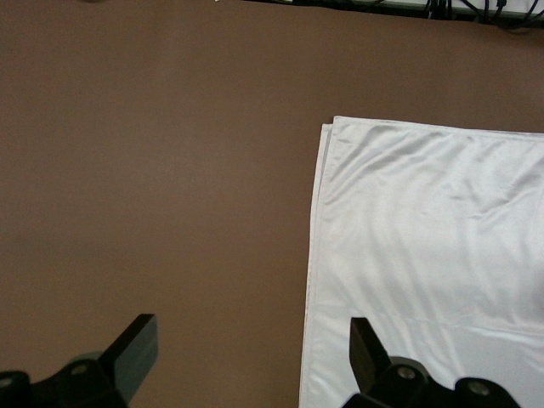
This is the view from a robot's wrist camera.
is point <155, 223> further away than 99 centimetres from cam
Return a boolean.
false
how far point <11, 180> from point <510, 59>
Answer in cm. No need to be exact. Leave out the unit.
93
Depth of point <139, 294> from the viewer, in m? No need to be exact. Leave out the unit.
0.61
